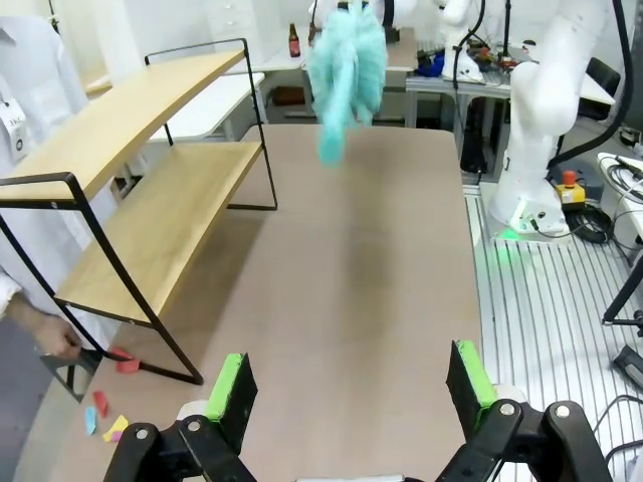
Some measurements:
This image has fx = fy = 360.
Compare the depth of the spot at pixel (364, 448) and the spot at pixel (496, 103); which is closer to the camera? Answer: The spot at pixel (364, 448)
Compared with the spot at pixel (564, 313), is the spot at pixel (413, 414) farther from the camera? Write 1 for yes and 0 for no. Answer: 0
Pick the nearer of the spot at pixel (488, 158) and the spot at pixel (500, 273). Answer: The spot at pixel (500, 273)
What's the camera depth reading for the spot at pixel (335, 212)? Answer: Approximately 0.744 metres
